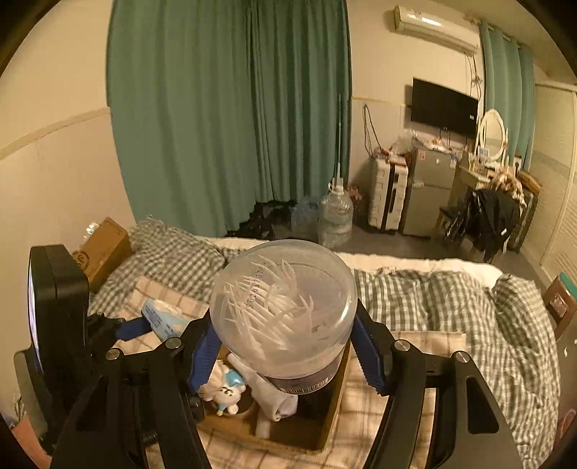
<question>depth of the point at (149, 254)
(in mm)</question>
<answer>531 millimeters</answer>
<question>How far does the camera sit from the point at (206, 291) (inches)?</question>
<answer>19 inches</answer>
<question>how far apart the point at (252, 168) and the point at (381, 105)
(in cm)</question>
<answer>140 centimeters</answer>
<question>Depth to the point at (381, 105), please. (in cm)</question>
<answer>163 centimeters</answer>
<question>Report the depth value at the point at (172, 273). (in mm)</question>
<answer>484 millimeters</answer>
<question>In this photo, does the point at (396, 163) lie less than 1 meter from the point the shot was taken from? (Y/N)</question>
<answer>N</answer>
